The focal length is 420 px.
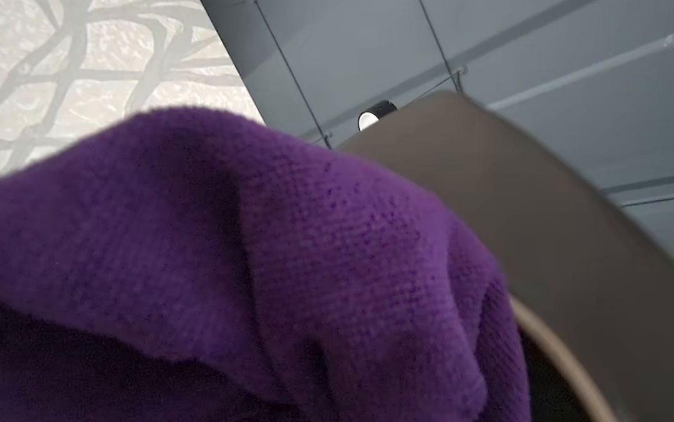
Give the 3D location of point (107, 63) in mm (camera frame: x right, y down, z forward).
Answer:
(-325, -202, 643)

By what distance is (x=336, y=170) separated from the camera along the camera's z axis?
7.1 cm

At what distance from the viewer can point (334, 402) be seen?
7.3 cm

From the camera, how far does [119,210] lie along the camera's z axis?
67mm

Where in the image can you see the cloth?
[186,298]

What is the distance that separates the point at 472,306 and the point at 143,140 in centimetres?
6.0

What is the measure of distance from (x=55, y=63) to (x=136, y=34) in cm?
11.7

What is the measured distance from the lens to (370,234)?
68 millimetres

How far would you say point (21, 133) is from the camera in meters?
0.581

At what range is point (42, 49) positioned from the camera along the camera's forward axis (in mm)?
600

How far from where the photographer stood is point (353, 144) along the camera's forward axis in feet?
0.481

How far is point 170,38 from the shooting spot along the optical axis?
0.698m

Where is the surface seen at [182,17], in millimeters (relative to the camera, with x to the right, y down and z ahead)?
(-248, -300, 711)
